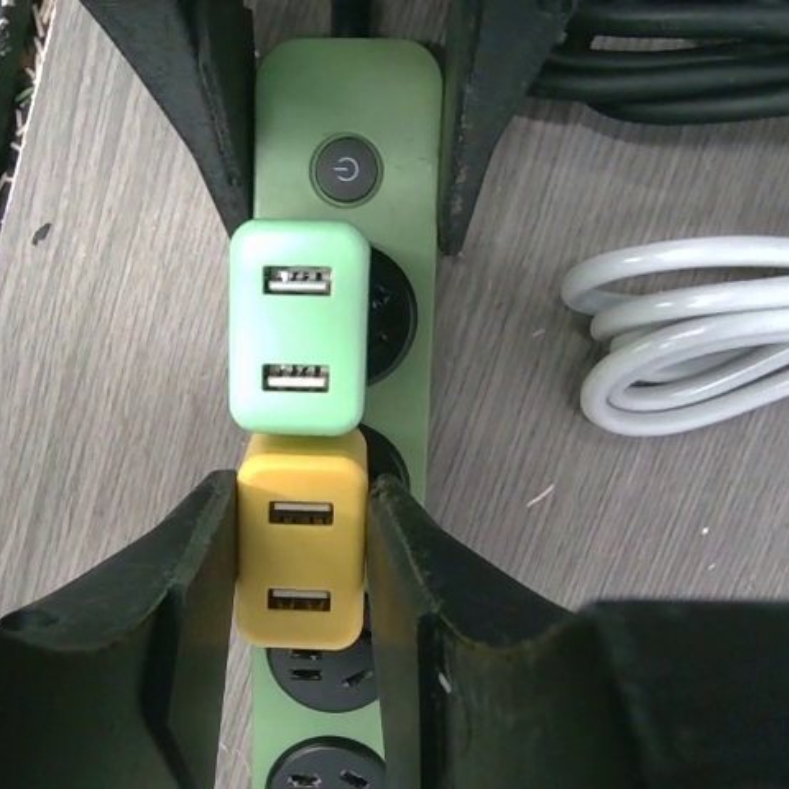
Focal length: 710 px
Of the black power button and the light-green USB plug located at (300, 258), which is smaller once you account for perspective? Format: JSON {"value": "black power button"}
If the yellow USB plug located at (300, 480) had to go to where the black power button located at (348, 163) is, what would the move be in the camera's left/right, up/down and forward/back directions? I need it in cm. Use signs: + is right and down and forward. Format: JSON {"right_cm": 1.1, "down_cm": -7.2, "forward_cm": 3.3}
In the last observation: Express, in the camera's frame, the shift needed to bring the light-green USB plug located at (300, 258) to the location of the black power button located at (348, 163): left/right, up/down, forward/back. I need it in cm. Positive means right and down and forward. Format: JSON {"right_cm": 1.1, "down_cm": -3.1, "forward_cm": 3.9}
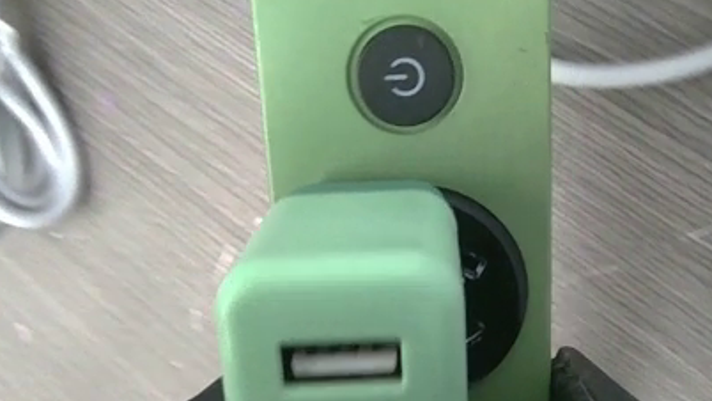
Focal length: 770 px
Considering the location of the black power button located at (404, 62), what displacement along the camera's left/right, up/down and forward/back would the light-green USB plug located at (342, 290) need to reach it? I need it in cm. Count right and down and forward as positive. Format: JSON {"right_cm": 0.6, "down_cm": -3.4, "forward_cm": 2.9}
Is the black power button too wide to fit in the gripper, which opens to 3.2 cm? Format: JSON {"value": false}
